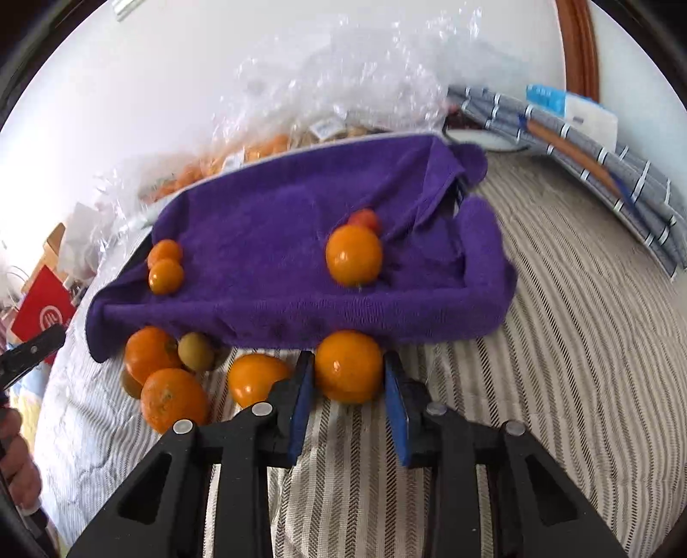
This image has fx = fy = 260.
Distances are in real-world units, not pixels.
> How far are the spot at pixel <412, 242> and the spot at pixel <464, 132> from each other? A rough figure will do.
Roughly 8 inches
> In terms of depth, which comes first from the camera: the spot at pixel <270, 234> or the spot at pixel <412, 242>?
The spot at pixel <412, 242>
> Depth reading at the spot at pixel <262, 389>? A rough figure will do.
Roughly 4 inches
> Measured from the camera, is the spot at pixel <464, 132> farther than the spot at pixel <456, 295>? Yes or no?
Yes
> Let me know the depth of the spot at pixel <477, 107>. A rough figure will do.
Roughly 9 inches
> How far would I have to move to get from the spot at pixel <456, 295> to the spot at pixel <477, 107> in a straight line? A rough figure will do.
Roughly 11 inches
